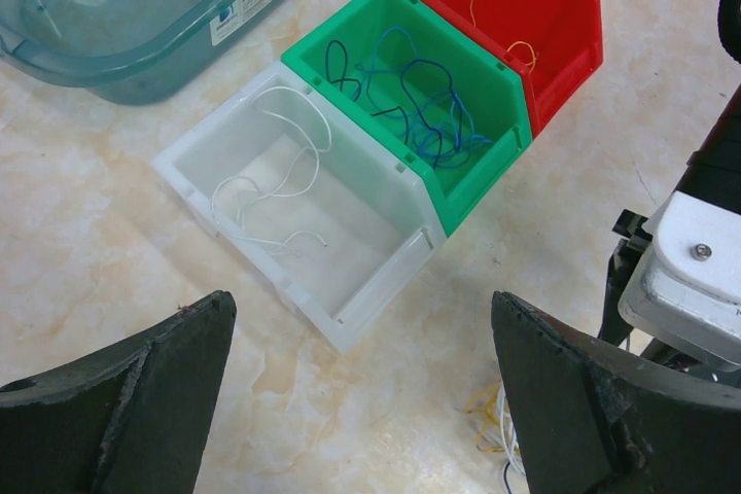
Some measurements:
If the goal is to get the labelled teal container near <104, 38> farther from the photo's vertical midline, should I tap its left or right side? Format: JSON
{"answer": "right"}
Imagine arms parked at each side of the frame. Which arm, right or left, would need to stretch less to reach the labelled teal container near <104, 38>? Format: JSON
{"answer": "left"}
